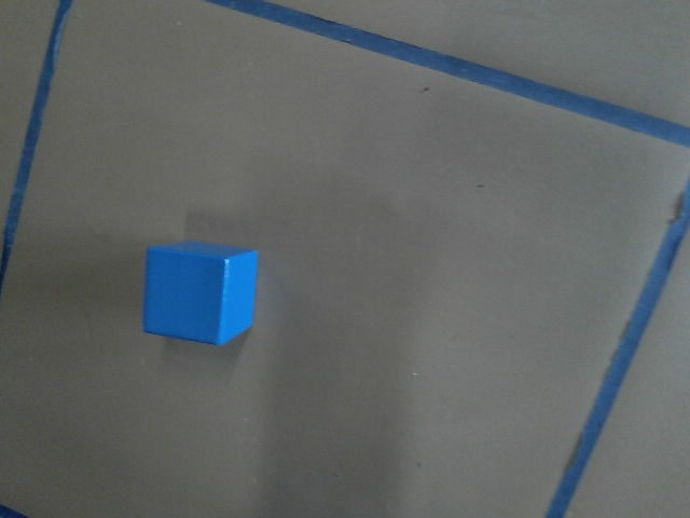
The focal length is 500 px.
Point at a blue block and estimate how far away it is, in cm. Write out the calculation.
Location: (199, 283)
Opposite edges: (146, 288), (255, 297)
Size in the image = sqrt((255 - 146)^2 + (297 - 288)^2) = 109 px
Physical size ≈ 6.5 cm
Depth = focal length * physical size / size in the image = 500 * 6.5 / 109 = 29.8 cm
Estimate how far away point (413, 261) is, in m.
0.305
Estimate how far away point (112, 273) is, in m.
0.340
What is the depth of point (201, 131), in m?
0.320
